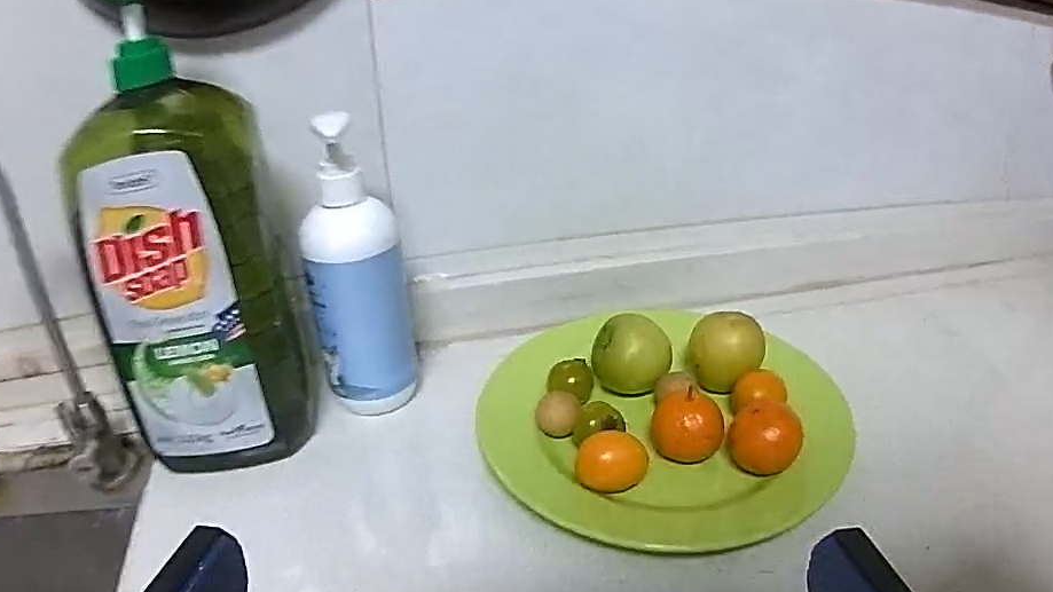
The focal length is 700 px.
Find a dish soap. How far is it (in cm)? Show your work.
Location: (347, 233)
Edges: (305, 271), (401, 255)
Size in pixels = √((401 - 305)² + (271 - 255)²) = 97 px
Real size ≈ 5.6 cm
Depth = focal length · real size / size in pixels = 700 · 5.6 / 97 = 40.4 cm
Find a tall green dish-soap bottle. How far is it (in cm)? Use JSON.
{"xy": [169, 212], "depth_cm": 31.1}
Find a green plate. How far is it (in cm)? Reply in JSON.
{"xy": [709, 506], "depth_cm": 35.0}
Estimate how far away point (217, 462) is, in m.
0.391
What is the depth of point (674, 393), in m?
0.385
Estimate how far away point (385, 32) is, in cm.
41.0
